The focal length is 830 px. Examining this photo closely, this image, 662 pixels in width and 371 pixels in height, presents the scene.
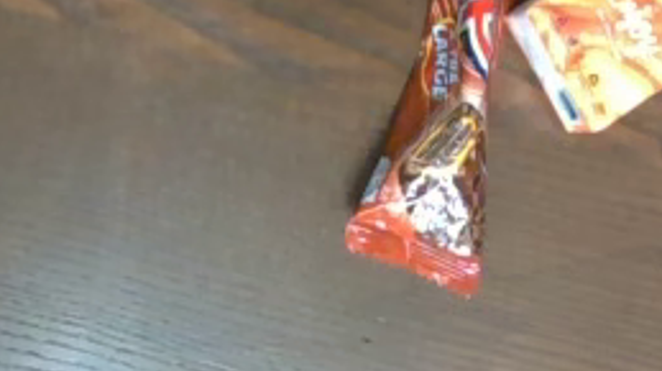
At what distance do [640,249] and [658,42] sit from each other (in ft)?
0.28

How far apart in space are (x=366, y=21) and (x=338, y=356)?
13.1 centimetres

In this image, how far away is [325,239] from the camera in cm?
32.5

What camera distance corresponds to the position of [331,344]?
32.7cm

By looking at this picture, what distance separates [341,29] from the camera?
1.056 ft

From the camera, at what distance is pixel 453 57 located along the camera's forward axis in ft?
1.00

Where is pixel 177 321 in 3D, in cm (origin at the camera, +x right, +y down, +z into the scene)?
(-6.0, 5.2, 32.1)

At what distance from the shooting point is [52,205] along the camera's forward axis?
1.033 ft

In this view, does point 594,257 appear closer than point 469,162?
No

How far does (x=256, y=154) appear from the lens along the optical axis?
321 mm

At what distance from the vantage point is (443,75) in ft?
1.01

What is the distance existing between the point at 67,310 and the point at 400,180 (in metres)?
0.14

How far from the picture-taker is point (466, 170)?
0.986 feet

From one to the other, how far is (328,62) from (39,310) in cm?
14.7

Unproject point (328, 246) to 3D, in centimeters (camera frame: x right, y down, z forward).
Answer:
(-0.1, 2.4, 32.5)

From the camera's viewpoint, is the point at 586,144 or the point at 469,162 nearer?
the point at 469,162

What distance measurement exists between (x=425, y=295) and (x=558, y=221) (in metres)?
0.06

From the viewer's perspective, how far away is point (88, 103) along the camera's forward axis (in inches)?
12.37

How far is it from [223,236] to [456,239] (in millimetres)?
88

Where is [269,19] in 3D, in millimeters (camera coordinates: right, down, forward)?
(-24, -64, 319)
